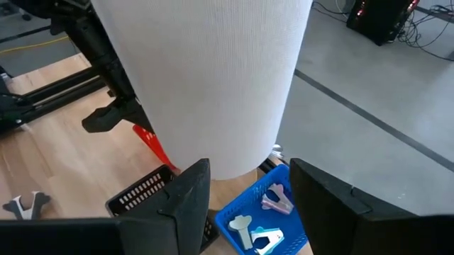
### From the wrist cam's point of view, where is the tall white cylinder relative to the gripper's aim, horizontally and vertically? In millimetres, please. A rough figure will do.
Left: 24 mm; up: 51 mm.

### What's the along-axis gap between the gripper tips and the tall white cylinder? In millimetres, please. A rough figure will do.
About 43 mm.

